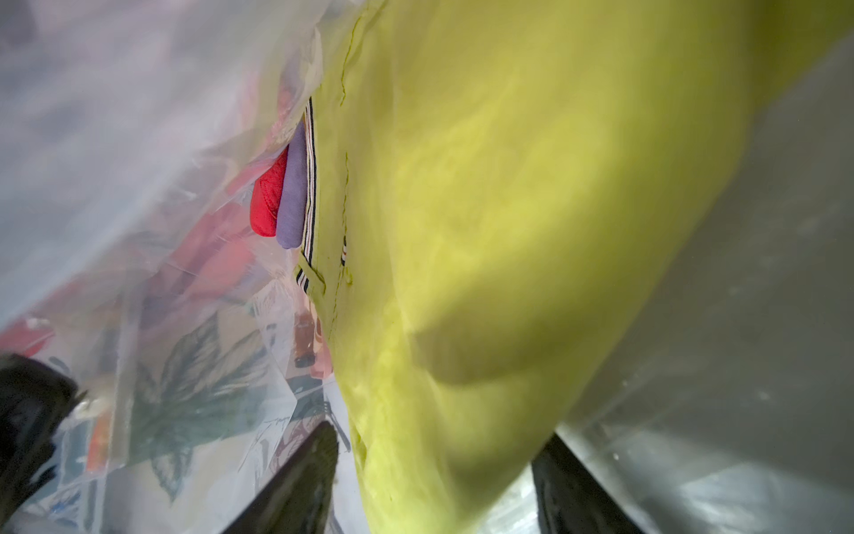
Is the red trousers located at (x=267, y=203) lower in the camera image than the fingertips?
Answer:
no
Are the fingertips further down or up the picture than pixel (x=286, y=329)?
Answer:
down
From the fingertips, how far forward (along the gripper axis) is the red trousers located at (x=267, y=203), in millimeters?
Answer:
326
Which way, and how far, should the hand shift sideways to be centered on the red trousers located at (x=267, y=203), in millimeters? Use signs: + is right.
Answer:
-217
